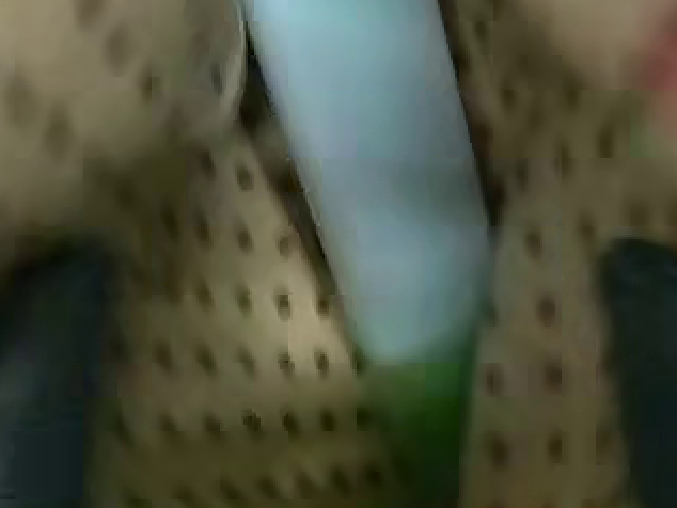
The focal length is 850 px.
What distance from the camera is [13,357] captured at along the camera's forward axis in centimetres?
7.2

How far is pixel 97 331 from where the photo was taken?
8.9 centimetres

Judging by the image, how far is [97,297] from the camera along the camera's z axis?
89 millimetres

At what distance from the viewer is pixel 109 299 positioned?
9.9 centimetres
